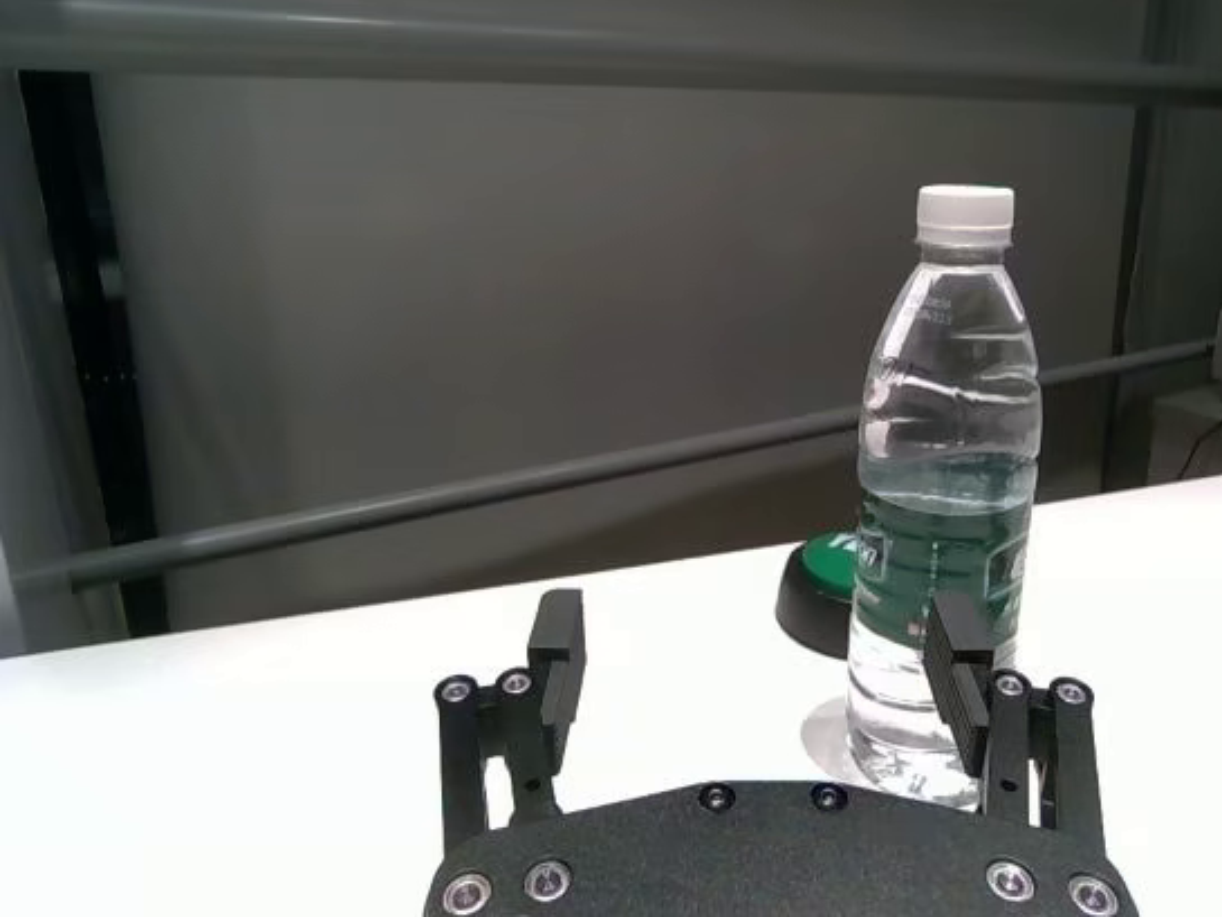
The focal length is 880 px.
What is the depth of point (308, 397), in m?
0.796
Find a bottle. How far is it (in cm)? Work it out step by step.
Position in the image: (949, 433)
Endpoints: (861, 483), (1030, 503)
Span in the image = √((1030 - 861)² + (503 - 483)²) = 170 px
Physical span ≈ 5.6 cm
Distance = focal length × physical span / span in the image = 880 × 5.6 / 170 = 29.0 cm
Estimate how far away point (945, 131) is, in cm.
111.1
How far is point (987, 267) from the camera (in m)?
0.286
